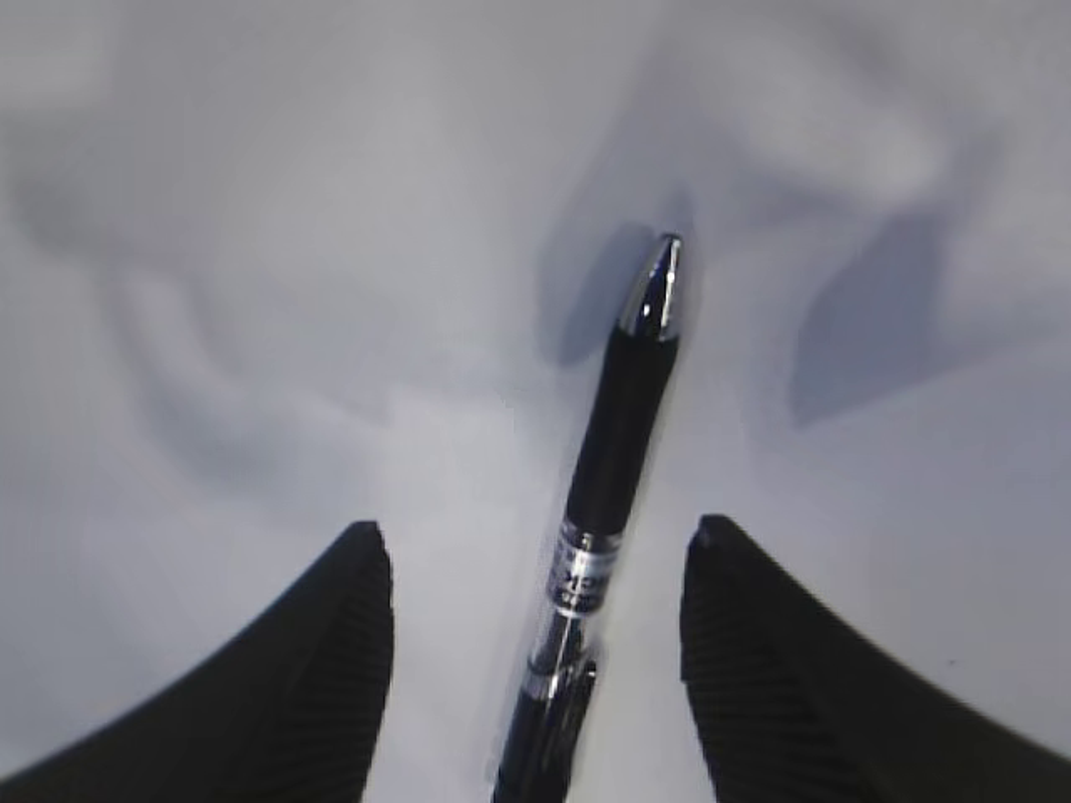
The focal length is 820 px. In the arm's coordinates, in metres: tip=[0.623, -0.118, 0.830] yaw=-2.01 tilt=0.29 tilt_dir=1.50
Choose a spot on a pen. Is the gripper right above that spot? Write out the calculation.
Pen: at (606, 521)
Going straight down, the gripper lands at: (576, 418)
Offset right in the image ≈ 0.008 m
Offset up in the image ≈ -0.013 m
Image right, in the arm's axes = (cos(yaw), sin(yaw)) = (cos(-2.01), sin(-2.01)) = (-0.425, -0.905)
Image up, in the arm's axes = (-sin(yaw), cos(yaw)) = (0.905, -0.425)
Move = offset right * image right + offset up * image up = 0.008 * (-0.425, -0.905) + (-0.013) * (0.905, -0.425) = (-0.015, -0.002) m
New position = tip + move = (0.623, -0.118) + (-0.015, -0.002) = (0.608, -0.120) m
Length of the move = sqrt((-0.015)^2 + (-0.002)^2) = 0.015 m
Lined up (within 0.02 m)? 0.015 < 0.02, so yes
